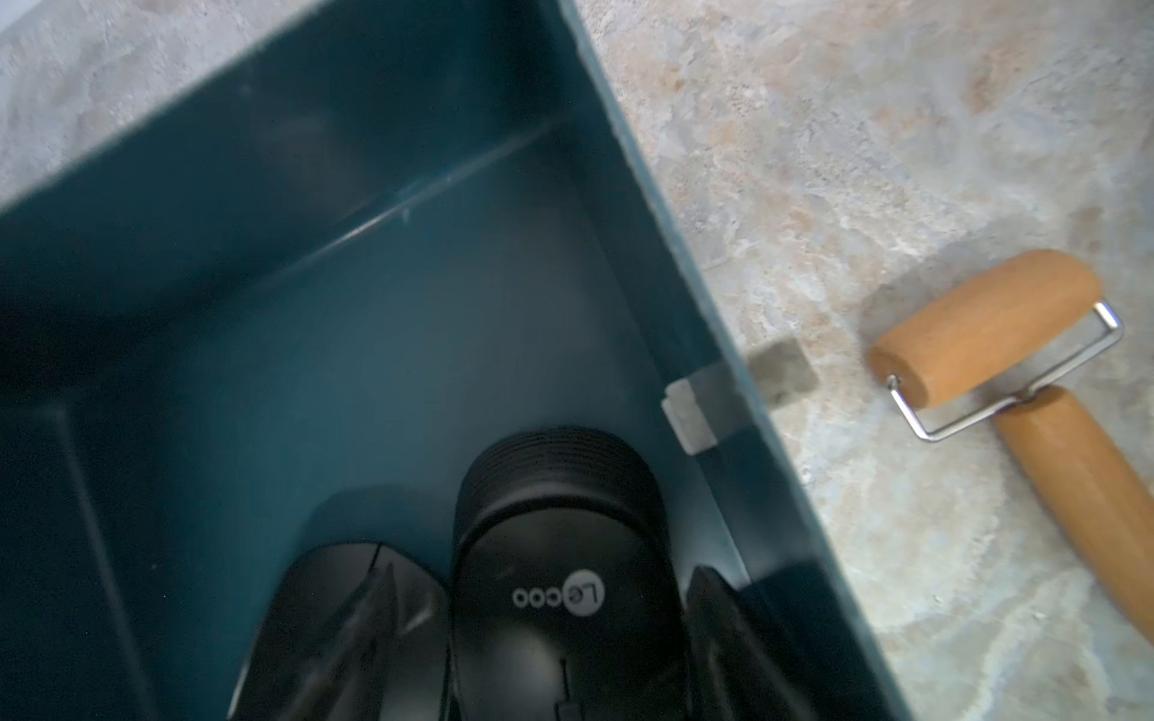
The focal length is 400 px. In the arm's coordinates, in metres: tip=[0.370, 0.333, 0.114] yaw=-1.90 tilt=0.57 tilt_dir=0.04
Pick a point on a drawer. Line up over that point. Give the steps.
Drawer: pixel (187, 187)
Spot straight below the gripper: (603, 490)
Offset right in the picture ≈ -0.093 m
Offset up in the picture ≈ 0.092 m
Picture right, in the arm's axes = (cos(yaw), sin(yaw)) = (cos(-1.90), sin(-1.90)) = (-0.323, -0.946)
Picture up, in the arm's axes = (-sin(yaw), cos(yaw)) = (0.946, -0.323)
Move = offset right × picture right + offset up × picture up = -0.093 × (-0.323, -0.946) + 0.092 × (0.946, -0.323) = (0.117, 0.058) m
Target = tip + move = (0.370, 0.333) + (0.117, 0.058) = (0.487, 0.391) m
Length of the move = √(0.117² + 0.058²) = 0.131 m
Lined up before the move (within 0.02 m)? 0.131 ≥ 0.02, so no
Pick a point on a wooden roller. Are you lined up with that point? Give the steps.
Wooden roller: pixel (986, 337)
Spot straight below the gripper: (603, 490)
Offset right in the picture ≈ 0.134 m
Offset up in the picture ≈ 0.060 m
Picture right, in the arm's axes = (cos(yaw), sin(yaw)) = (cos(-1.90), sin(-1.90)) = (-0.323, -0.946)
Picture up, in the arm's axes = (-sin(yaw), cos(yaw)) = (0.946, -0.323)
Move = offset right × picture right + offset up × picture up = 0.134 × (-0.323, -0.946) + 0.060 × (0.946, -0.323) = (0.013, -0.146) m
Target = tip + move = (0.370, 0.333) + (0.013, -0.146) = (0.383, 0.187) m
Length of the move = √(0.013² + (-0.146)²) = 0.147 m
Lined up (within 0.02 m)? 0.147 ≥ 0.02, so no
